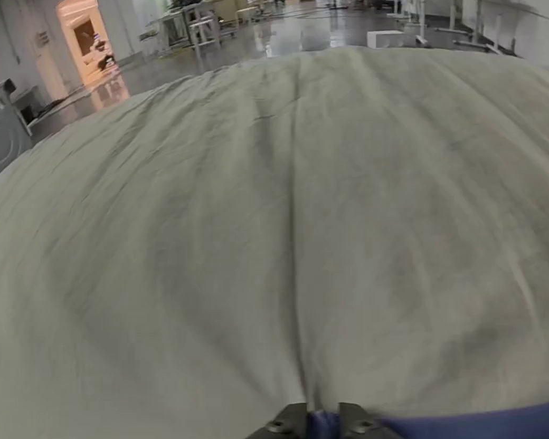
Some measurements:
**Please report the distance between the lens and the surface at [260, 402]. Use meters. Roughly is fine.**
Along the camera's viewing axis, the surface at [260, 402] is 0.09 m out.

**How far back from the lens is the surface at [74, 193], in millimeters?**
The range from the camera to the surface at [74, 193] is 271 mm.

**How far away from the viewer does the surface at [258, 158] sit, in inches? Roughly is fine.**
The estimated depth of the surface at [258, 158] from the camera is 9 in.

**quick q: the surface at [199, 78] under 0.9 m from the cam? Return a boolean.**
true

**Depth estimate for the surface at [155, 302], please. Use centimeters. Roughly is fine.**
From the viewpoint of this photo, the surface at [155, 302] is 14 cm away.

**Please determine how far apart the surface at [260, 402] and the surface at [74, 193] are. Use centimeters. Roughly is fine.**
Measured in 3D, the distance from the surface at [260, 402] to the surface at [74, 193] is 28 cm.

